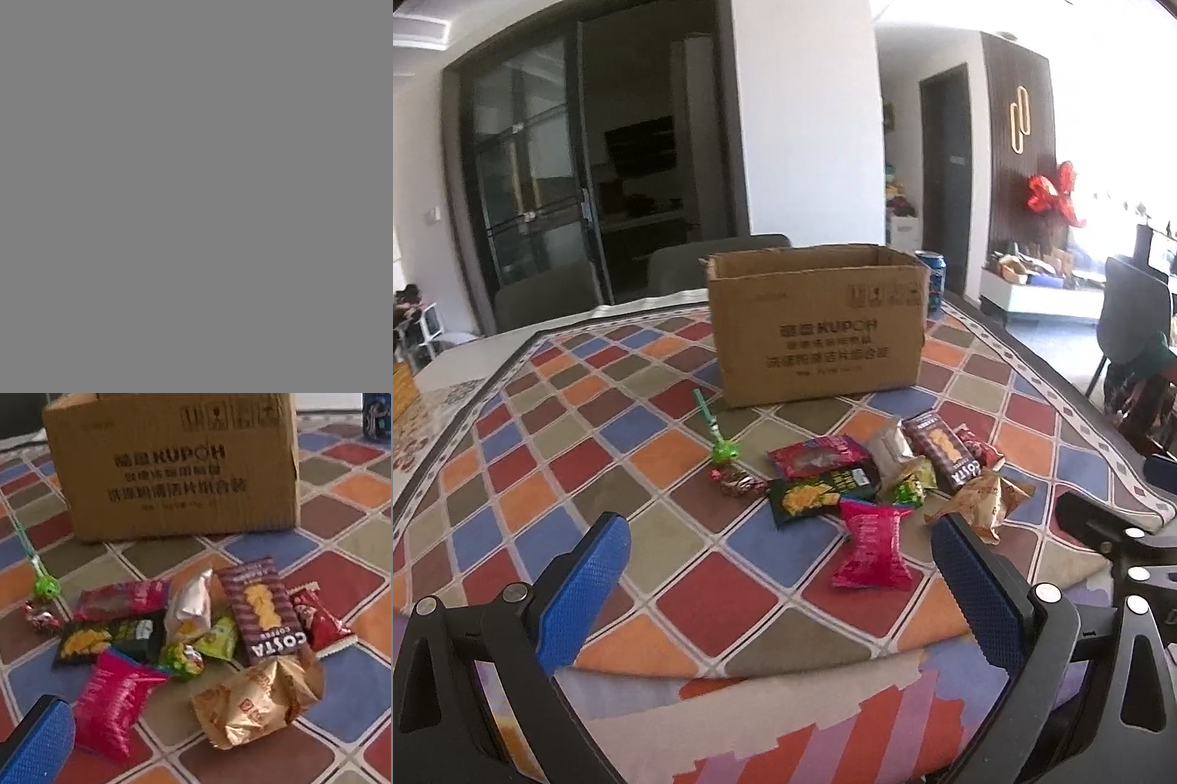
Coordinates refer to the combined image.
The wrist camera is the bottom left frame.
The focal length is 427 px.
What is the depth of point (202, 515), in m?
0.399
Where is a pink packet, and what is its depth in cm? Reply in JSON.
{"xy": [115, 704], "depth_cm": 23.4}
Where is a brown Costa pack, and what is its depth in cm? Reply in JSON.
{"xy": [264, 610], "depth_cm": 29.6}
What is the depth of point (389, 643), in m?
0.284
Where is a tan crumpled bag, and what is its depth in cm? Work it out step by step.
Pixel: (257, 704)
Edge pixels: (200, 726), (319, 674)
Size in pixels = √((319 - 200)² + (726 - 674)²) = 130 px
Real size ≈ 7.2 cm
Depth = focal length · real size / size in pixels = 427 · 7.2 / 130 = 23.6 cm
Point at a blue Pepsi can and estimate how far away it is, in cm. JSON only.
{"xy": [383, 410], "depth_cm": 54.5}
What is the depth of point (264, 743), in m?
0.228
